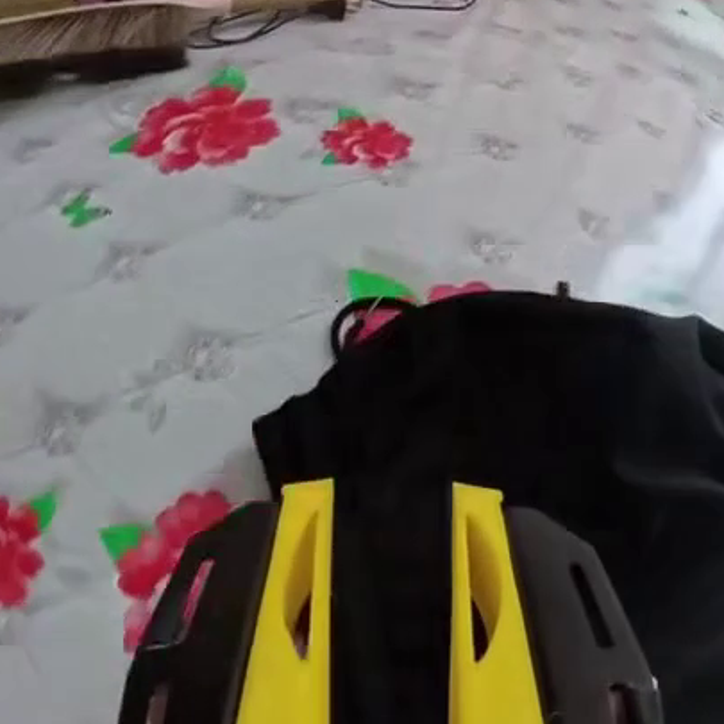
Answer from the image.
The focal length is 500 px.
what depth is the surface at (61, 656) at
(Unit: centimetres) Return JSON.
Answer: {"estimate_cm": 27.3}
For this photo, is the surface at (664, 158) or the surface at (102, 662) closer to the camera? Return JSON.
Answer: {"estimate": "surface at (102, 662)"}
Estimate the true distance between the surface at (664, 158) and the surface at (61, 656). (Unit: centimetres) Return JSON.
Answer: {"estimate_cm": 81.5}
